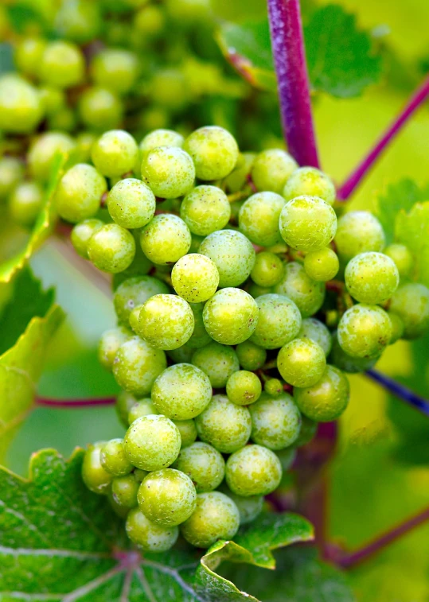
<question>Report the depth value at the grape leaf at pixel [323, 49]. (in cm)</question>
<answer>30.3 centimetres.</answer>
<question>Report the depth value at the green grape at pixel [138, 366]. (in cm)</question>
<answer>24.3 centimetres.</answer>
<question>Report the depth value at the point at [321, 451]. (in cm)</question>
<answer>32.2 centimetres.</answer>
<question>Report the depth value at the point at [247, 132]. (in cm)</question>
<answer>34.3 centimetres.</answer>
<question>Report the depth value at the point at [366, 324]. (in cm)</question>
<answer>24.5 centimetres.</answer>
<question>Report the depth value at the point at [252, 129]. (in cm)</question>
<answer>34.2 centimetres.</answer>
